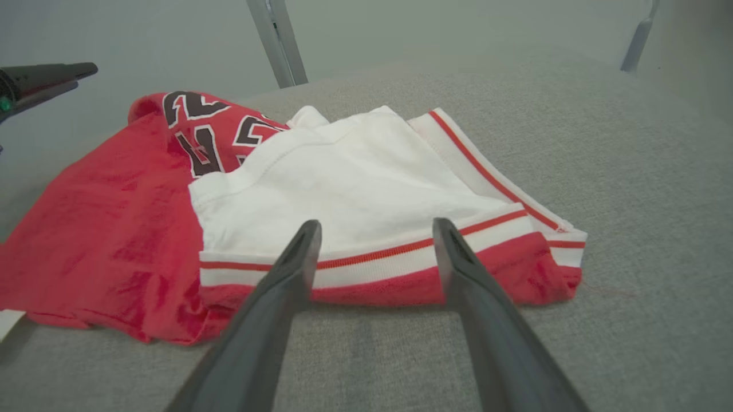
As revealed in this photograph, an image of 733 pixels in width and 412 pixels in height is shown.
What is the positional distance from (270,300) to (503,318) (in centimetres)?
5.7

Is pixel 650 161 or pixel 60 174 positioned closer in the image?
pixel 650 161

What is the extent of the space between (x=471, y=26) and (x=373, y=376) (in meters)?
0.804

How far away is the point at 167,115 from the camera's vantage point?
0.748ft

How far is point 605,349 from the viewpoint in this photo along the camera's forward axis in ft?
0.405

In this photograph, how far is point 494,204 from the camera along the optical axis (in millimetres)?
137

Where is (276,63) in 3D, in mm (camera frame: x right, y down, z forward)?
(-212, -341, 673)

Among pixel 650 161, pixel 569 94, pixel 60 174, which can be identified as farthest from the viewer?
pixel 569 94

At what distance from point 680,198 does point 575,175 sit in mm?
61

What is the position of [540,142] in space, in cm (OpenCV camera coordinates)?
(13.6, -4.9, 21.6)

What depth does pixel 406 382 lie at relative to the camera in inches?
4.96

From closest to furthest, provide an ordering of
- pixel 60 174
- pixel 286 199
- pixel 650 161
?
1. pixel 286 199
2. pixel 650 161
3. pixel 60 174

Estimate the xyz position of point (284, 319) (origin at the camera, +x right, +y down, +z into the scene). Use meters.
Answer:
(-0.021, 0.030, 0.074)

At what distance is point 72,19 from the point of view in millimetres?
535

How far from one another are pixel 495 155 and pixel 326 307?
0.162 meters

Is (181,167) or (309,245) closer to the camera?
(309,245)

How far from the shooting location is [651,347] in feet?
0.398

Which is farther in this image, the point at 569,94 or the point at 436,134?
the point at 569,94

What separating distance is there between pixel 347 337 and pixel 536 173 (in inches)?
6.50

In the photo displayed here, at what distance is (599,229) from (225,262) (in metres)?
0.206

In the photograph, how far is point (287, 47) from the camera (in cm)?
65.2

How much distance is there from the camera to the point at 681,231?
0.153 m

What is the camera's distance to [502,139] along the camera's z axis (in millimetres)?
225
